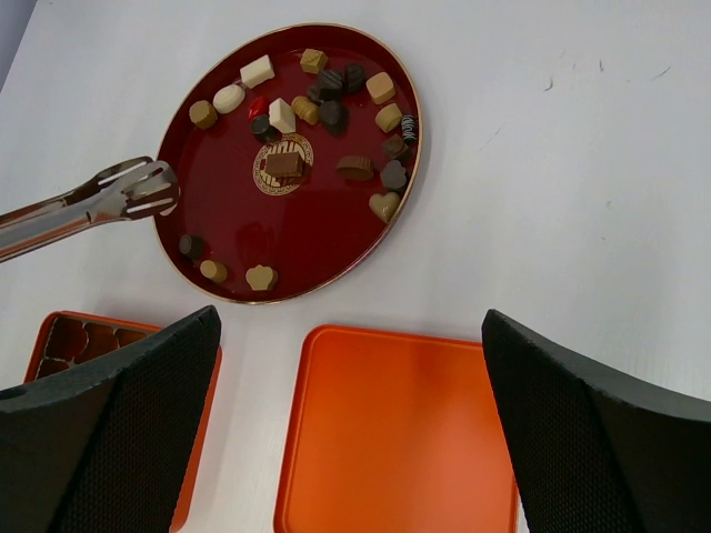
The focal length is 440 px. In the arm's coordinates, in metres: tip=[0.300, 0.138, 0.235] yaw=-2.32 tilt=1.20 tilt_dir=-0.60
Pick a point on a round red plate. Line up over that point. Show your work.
Round red plate: pixel (312, 230)
Spot straight below the gripper: (451, 366)
Gap right in the picture ≈ -0.122 m
Gap up in the picture ≈ 0.128 m
Picture right, in the arm's axes = (cos(yaw), sin(yaw)) = (cos(-2.32), sin(-2.32)) = (-0.681, -0.732)
Picture up, in the arm's axes = (-sin(yaw), cos(yaw)) = (0.732, -0.681)
Move = gap right × picture right + gap up × picture up = -0.122 × (-0.681, -0.732) + 0.128 × (0.732, -0.681) = (0.177, 0.002) m
New position = tip + move = (0.300, 0.138) + (0.177, 0.002) = (0.477, 0.140) m
Distance to move = √(0.177² + 0.002²) = 0.177 m
Lined up already (within 0.02 m)? 0.177 ≥ 0.02, so no
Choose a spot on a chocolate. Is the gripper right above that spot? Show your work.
Chocolate: pixel (331, 113)
Spot straight below the gripper: (451, 366)
Gap right in the picture ≈ -0.097 m
Gap up in the picture ≈ 0.240 m
Picture right, in the arm's axes = (cos(yaw), sin(yaw)) = (cos(-2.32), sin(-2.32)) = (-0.681, -0.732)
Picture up, in the arm's axes = (-sin(yaw), cos(yaw)) = (0.732, -0.681)
Move = gap right × picture right + gap up × picture up = -0.097 × (-0.681, -0.732) + 0.240 × (0.732, -0.681) = (0.242, -0.092) m
New position = tip + move = (0.300, 0.138) + (0.242, -0.092) = (0.542, 0.046) m
Distance to move = √(0.242² + (-0.092)²) = 0.259 m
Lined up (within 0.02 m)? 0.259 ≥ 0.02, so no
